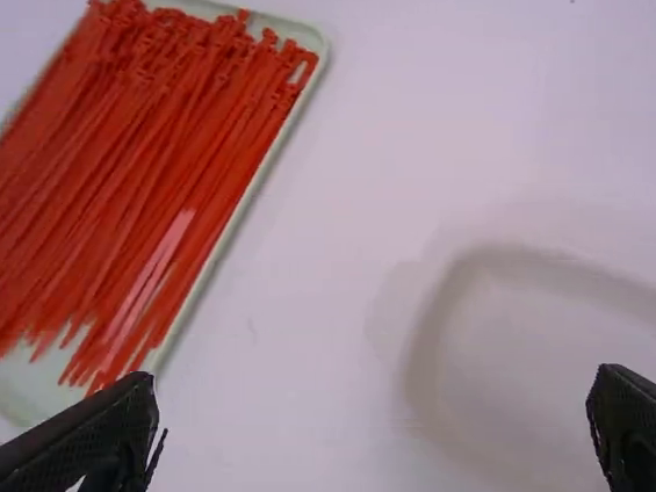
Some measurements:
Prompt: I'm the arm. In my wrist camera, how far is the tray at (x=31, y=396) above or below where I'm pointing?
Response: down 17.6 centimetres

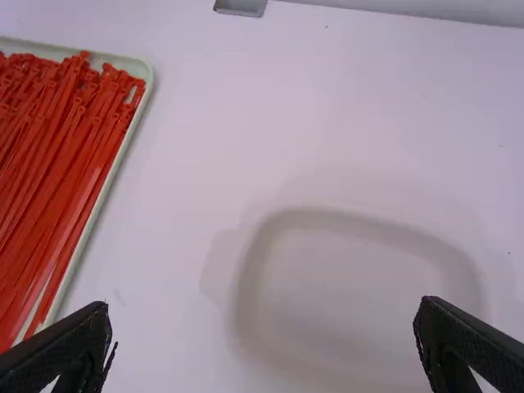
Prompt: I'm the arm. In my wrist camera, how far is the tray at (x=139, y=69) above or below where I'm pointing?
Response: up 4.8 centimetres

